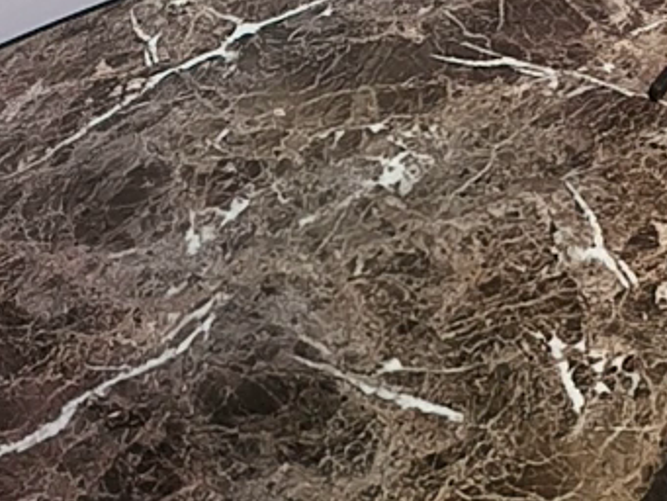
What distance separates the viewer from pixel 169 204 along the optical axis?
1.231 feet

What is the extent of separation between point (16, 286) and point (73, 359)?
0.207ft

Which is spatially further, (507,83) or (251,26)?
(251,26)

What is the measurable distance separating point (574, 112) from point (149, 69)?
0.280 m

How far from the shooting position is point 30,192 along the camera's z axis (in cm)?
39.2

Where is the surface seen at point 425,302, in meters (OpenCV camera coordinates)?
(0.045, 0.026, 0.328)

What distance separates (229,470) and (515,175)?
215mm

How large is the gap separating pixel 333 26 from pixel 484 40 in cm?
10.2

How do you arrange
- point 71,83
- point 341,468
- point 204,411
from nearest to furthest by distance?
point 341,468 → point 204,411 → point 71,83

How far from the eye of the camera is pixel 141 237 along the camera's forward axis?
36.6 centimetres

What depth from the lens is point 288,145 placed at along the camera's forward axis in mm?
387

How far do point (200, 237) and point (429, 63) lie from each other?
179 mm

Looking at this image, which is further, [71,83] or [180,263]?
[71,83]

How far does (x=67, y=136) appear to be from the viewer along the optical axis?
413mm

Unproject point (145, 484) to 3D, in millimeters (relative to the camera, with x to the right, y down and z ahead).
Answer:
(-88, 111, 296)

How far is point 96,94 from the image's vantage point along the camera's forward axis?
429 millimetres

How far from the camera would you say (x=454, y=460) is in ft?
0.942

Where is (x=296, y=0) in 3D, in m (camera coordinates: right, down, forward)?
(-0.028, -0.176, 0.454)

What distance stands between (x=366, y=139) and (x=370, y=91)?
3.9cm

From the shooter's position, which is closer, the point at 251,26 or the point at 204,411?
the point at 204,411

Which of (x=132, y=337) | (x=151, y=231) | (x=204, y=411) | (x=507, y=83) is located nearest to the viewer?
(x=204, y=411)

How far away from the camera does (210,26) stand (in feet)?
1.479

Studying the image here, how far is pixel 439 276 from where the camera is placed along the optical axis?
0.334m
